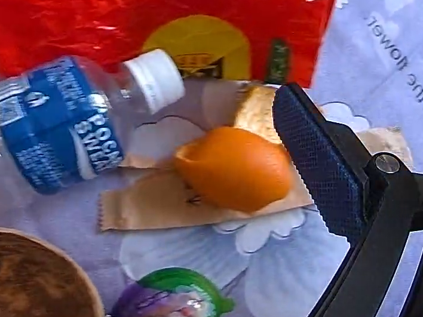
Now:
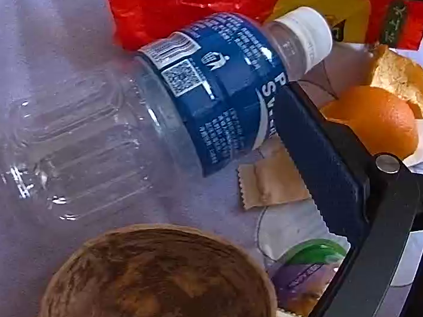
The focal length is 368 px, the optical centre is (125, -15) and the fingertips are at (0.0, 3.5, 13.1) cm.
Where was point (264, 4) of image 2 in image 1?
[130, 44]
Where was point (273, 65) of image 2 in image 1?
[89, 107]
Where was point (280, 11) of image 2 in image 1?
[145, 51]
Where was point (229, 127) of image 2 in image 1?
[46, 156]
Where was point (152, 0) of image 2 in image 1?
[25, 40]
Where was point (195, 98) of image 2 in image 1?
[14, 129]
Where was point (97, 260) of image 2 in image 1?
out of view
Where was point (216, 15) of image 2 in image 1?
[59, 58]
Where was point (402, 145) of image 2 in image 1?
[261, 192]
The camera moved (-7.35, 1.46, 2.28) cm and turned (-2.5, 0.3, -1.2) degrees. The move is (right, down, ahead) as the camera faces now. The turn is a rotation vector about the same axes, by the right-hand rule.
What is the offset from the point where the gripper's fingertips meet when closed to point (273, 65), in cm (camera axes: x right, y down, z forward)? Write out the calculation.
Match in image 1: (89, 107)
Lens distortion: noticeable, but triangulation still works here
Corrected for the turn = (89, 107) rotated by (2.5, -0.3, 1.2) degrees = (85, 89)
Shift in x = 85 - 273 = -188 px
Pixels from centre = 85 - 125 = -40 px
Depth = (focal length * move right - pixels from centre * move ahead) / shift = (368 * (-7.35) - (-40) * 2.28) / (-188) = (-2704.8 - (-91.2)) / (-188) = -2613.6 / (-188) = 13.9 cm
Right of the camera ~ 6.1 cm
Down from the camera ~ 3.3 cm
From the fingertips = (right, down, depth) - fingertips = (6.1, 3.3, 13.9) - (0.0, 3.5, 13.1) = (6.1, -0.2, 0.8) cm
Is that point where the fingertips would close? no
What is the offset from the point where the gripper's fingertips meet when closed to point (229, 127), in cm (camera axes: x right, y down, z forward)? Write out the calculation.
Match in image 1: (46, 156)
Lens distortion: too large to triangulate
Depth ~ 12.3 cm
Right of the camera ~ 3.8 cm
Down from the camera ~ 5.2 cm
From the fingertips = (right, down, depth) - fingertips = (3.8, 5.2, 12.3) - (0.0, 3.5, 13.1) = (3.8, 1.7, -0.8) cm
Is that point where the fingertips would close? maybe
